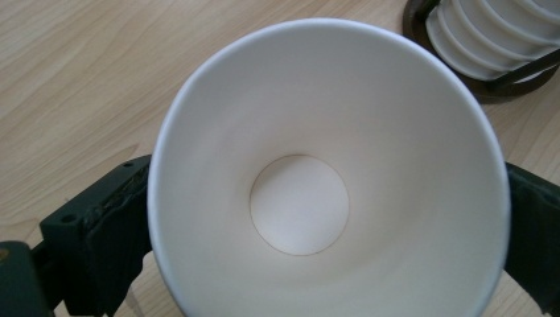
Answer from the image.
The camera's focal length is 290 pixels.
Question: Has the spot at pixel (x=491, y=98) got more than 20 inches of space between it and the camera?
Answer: no

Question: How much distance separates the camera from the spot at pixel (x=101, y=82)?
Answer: about 7.4 inches

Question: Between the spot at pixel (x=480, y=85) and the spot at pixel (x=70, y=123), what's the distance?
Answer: about 10.4 inches

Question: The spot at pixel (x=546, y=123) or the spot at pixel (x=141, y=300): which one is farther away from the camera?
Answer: the spot at pixel (x=546, y=123)

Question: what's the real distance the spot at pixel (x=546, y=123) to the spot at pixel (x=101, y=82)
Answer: about 11.8 inches

